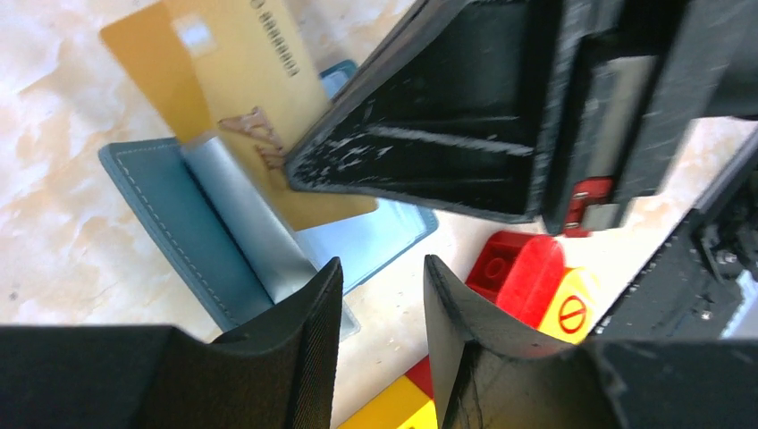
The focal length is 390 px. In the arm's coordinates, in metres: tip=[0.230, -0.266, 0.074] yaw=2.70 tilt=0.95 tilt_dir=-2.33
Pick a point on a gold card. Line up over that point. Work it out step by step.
Gold card: at (212, 55)
Spot straight below the gripper: (339, 252)
Error right in the picture ≈ -0.062 m
Error up in the picture ≈ 0.064 m
Picture right, in the arm's axes = (cos(yaw), sin(yaw)) = (cos(2.70), sin(2.70)) = (-0.904, 0.427)
Picture up, in the arm's axes = (-sin(yaw), cos(yaw)) = (-0.427, -0.904)
Move = error right × picture right + error up × picture up = -0.062 × (-0.904, 0.427) + 0.064 × (-0.427, -0.904) = (0.029, -0.084) m
New position = tip + move = (0.230, -0.266) + (0.029, -0.084) = (0.259, -0.350) m
Length of the move = √(0.029² + (-0.084)²) = 0.089 m
Lined up to begin with (within 0.02 m)? 0.089 ≥ 0.02, so no
